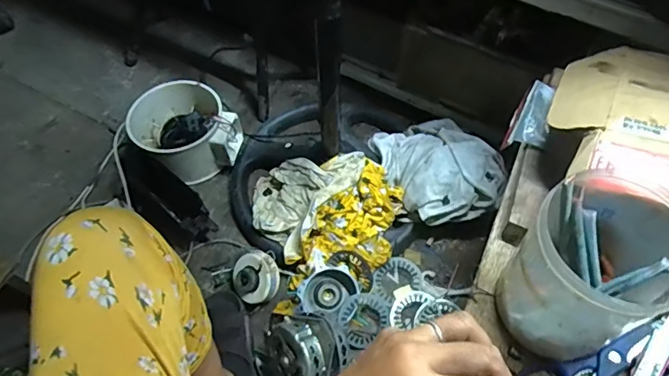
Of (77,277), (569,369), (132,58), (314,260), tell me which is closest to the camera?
(77,277)

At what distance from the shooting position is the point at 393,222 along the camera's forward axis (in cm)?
95.7

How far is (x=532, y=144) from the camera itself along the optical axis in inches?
25.91

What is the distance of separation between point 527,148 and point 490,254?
0.154m

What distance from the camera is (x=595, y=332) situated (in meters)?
0.451

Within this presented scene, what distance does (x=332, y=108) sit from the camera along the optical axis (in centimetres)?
85.3

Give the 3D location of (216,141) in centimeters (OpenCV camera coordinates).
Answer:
(-24.4, -9.6, 101.0)

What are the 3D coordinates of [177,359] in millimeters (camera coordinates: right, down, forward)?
(-163, 179, 508)

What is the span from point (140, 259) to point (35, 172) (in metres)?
0.815

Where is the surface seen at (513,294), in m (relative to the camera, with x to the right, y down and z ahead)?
(0.190, 0.114, 0.520)

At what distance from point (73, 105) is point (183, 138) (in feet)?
1.289

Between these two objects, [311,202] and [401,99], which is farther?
[401,99]

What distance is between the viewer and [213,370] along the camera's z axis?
673 mm

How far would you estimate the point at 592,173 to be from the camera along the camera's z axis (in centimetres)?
46.6

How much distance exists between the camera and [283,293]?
0.921 metres

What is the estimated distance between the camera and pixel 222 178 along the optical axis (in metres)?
1.069

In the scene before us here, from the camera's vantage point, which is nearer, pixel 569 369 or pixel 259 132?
pixel 569 369

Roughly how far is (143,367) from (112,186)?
0.707m

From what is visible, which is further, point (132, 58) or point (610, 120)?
point (132, 58)

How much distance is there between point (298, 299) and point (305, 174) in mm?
241

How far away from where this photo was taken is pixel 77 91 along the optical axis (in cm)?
120.8

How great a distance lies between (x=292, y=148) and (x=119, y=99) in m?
0.492

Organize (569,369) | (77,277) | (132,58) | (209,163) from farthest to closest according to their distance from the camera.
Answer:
(132,58) → (209,163) → (569,369) → (77,277)
